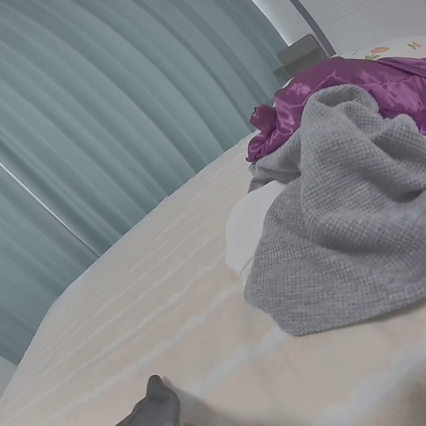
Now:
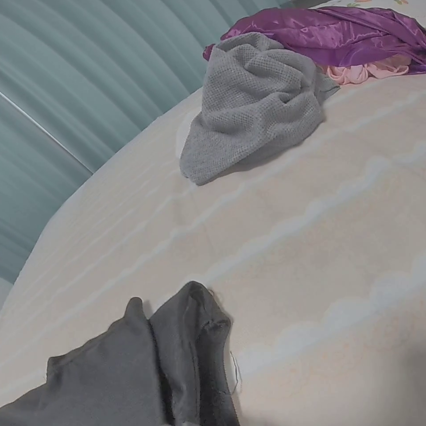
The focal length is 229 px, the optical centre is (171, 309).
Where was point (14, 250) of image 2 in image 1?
[17, 330]
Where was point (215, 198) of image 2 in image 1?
[349, 381]
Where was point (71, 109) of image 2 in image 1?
[76, 190]
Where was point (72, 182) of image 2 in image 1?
[78, 265]
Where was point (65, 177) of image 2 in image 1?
[71, 260]
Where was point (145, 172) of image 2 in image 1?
[172, 276]
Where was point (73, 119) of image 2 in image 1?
[78, 200]
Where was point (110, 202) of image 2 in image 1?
[127, 314]
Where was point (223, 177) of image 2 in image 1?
[345, 330]
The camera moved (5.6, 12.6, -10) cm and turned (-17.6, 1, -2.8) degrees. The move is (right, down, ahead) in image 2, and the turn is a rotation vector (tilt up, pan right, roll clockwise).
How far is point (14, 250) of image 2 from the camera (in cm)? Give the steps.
In image 1: (17, 330)
Lens distortion: too large to triangulate
Depth by eye ~ 192.6 cm
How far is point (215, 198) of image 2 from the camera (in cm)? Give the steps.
In image 1: (349, 381)
Lens distortion: too large to triangulate
Depth by eye ~ 22.2 cm
